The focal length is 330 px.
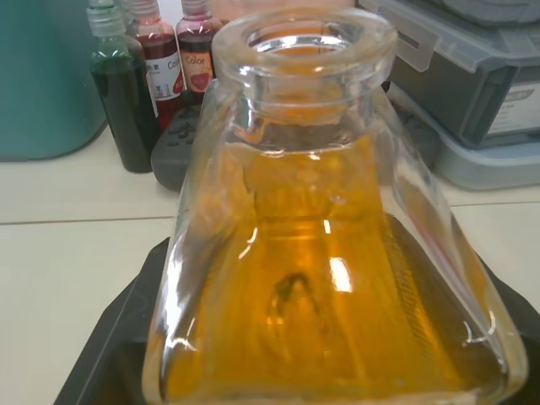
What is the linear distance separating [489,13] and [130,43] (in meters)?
0.249

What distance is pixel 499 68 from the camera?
20.0 centimetres

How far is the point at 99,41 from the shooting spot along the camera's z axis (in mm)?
219

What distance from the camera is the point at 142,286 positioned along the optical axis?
0.063 meters

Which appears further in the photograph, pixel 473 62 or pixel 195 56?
pixel 195 56

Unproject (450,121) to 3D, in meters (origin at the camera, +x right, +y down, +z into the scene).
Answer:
(0.128, -0.057, 0.233)

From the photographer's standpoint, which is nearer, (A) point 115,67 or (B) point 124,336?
(B) point 124,336

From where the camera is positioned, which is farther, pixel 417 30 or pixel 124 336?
pixel 417 30

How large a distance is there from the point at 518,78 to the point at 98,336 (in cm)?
25.6

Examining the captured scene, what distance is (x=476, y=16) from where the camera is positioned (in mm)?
232

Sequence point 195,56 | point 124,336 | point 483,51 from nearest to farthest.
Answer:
point 124,336 < point 483,51 < point 195,56

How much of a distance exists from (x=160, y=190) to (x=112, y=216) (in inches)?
1.53

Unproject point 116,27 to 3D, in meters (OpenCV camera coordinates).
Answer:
(-0.101, -0.115, 0.217)

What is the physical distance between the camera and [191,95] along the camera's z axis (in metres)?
0.284

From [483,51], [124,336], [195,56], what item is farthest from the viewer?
[195,56]

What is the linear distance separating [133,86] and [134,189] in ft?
0.244

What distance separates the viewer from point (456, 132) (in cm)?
23.1

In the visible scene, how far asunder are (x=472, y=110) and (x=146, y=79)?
0.740 feet

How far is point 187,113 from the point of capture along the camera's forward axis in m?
0.273

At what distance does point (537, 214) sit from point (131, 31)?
327 millimetres

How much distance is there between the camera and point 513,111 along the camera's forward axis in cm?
21.8

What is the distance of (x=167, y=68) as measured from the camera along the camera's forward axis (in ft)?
0.864

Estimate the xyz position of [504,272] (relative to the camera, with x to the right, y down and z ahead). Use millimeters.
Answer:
(139, 42, 193)
